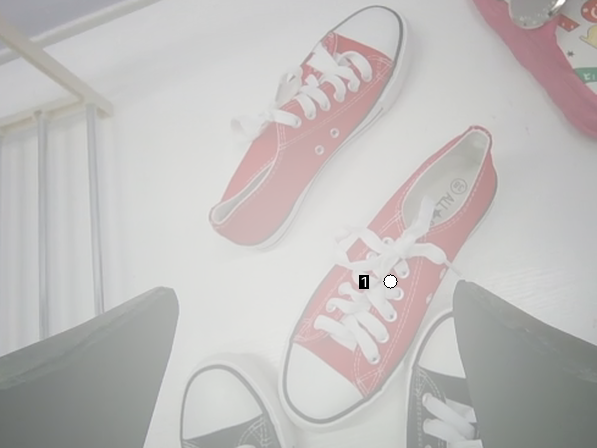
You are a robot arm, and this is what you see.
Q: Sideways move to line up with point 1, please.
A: 47 millimeters to the right.
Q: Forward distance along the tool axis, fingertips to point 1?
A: 110 millimeters.
